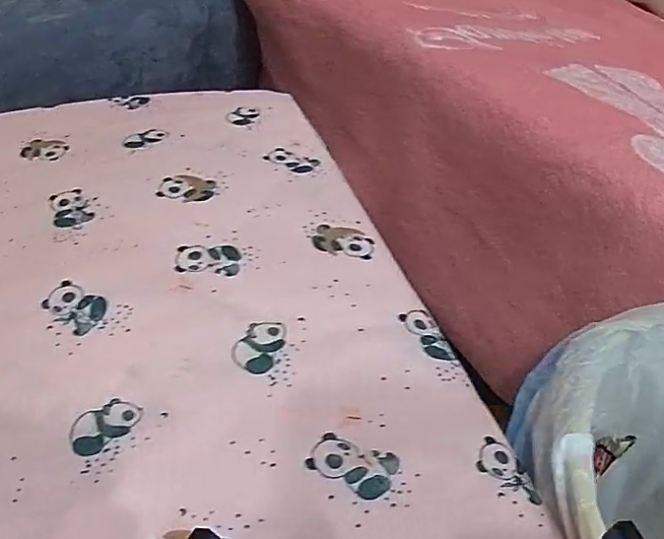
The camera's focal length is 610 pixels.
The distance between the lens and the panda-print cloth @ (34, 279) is 28.7 cm.
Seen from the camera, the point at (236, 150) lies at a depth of 40.2 cm.
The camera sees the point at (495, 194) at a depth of 47.4 cm.
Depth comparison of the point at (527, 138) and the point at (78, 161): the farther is the point at (527, 138).
